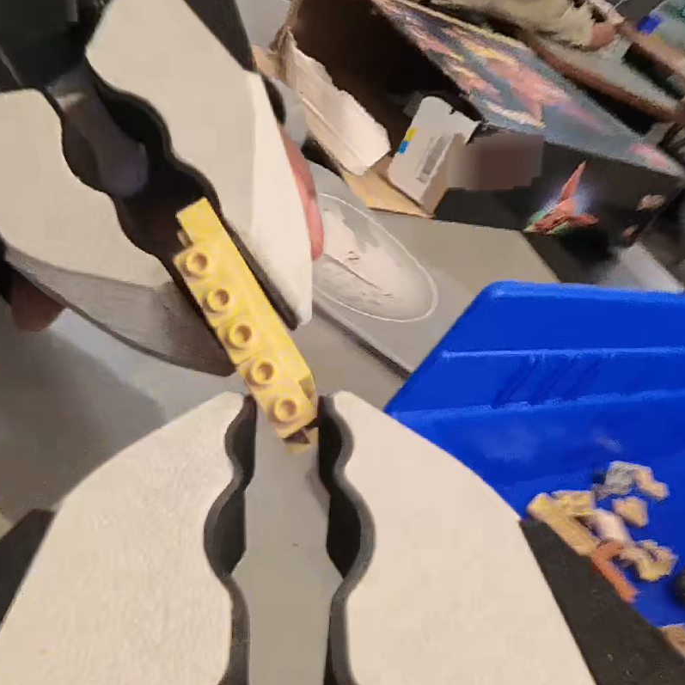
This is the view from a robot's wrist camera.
what is distance of the spot at x=627, y=636 to the camera
Round it. Don't use digits.
Answer: Eight centimetres.
How much farther than the spot at x=196, y=88 is the spot at x=584, y=113 from the camera? Round it. Don't use digits.
Answer: Fifty-one centimetres.
Camera distance of the spot at x=380, y=145? Round it. Don't use digits.
Answer: Fifty-three centimetres.
How much farther from the viewer is the spot at x=641, y=359 than the spot at x=128, y=196? Round it. Don't use digits.
Answer: Ten centimetres.
